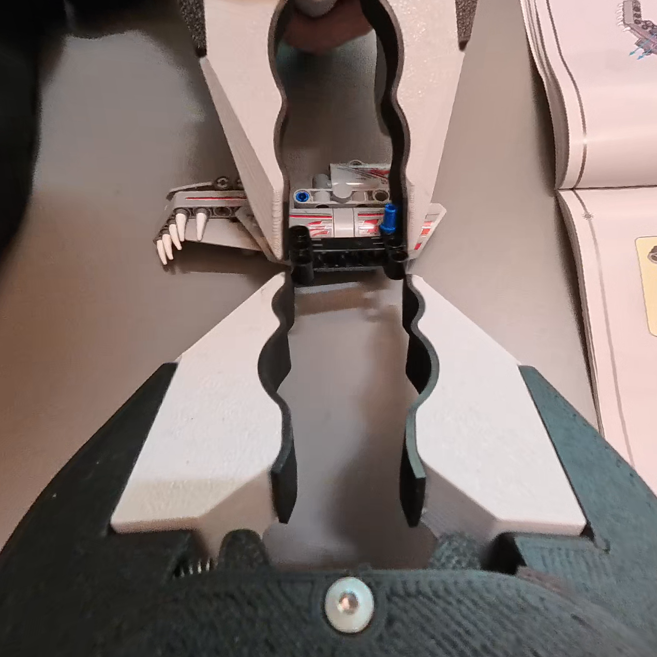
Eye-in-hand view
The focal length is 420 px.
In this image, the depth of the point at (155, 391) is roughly 87 millimeters.
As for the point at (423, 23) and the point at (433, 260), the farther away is the point at (433, 260).
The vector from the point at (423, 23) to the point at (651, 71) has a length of 123 millimeters.
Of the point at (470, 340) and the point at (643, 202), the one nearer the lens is the point at (470, 340).
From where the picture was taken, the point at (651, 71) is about 171 millimeters away.
